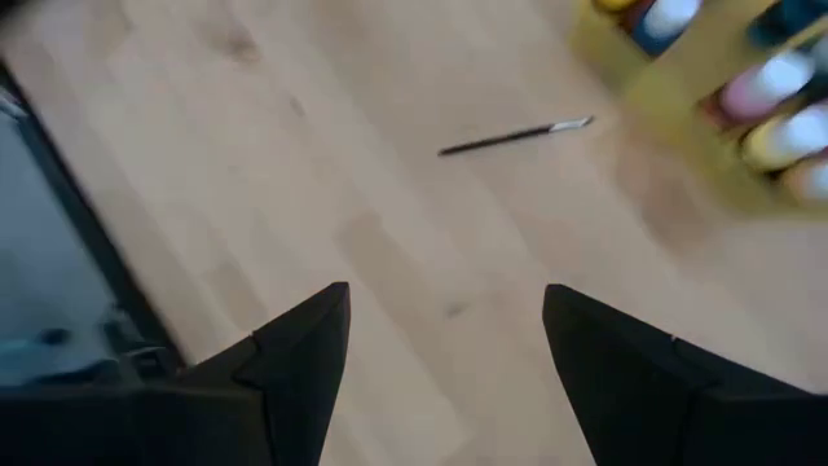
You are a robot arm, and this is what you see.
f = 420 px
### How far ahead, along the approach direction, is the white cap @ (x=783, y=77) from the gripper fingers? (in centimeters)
19.4 cm

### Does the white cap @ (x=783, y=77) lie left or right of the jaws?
right

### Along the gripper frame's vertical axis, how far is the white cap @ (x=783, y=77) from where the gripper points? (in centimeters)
5.4 cm up

